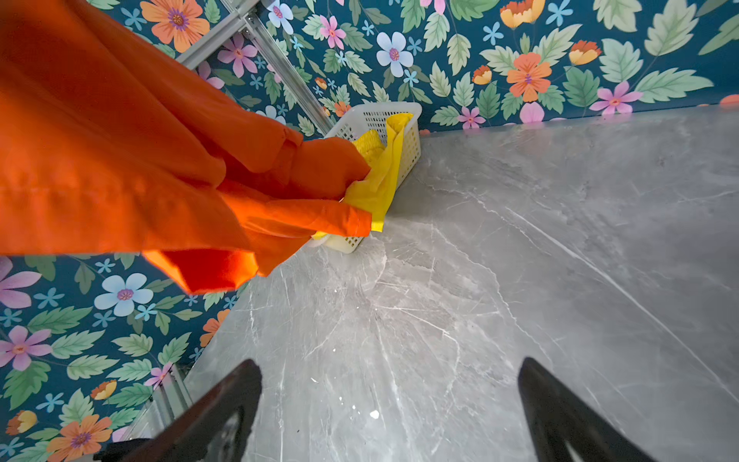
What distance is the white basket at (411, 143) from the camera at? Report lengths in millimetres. 543mm
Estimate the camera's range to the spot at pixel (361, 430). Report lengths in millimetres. 347mm
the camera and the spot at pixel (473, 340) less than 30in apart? Yep
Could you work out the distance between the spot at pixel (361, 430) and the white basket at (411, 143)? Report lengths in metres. 0.47m
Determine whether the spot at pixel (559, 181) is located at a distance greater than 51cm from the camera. Nope
